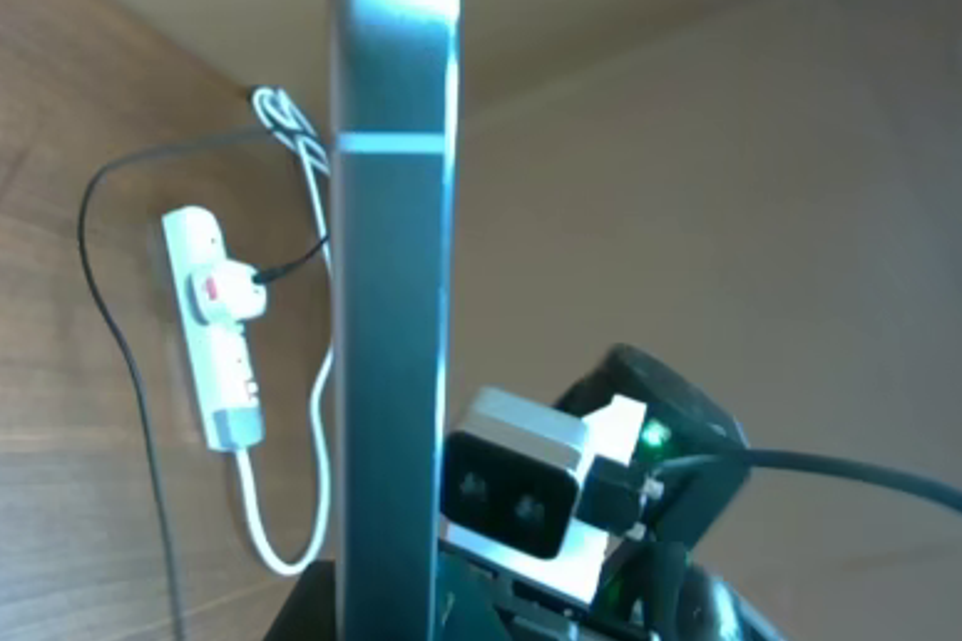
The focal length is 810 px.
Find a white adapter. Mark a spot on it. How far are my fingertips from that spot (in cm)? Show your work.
Where the fingertips would meet: at (378, 599), depth ≈ 9.5 cm
White adapter: at (222, 299), depth ≈ 63.0 cm
Ahead = object depth − fingertip depth = 63.0 − 9.5 = 53.5 cm
Right of the fingertips ≈ -12.7 cm
Down from the fingertips ≈ -4.6 cm
Distance = √(ahead² + right² + down²) = √(53.5² + (-12.7)² + (-4.6)²) = 55.2 cm
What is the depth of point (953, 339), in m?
0.811
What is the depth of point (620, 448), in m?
0.245
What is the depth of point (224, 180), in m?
0.790
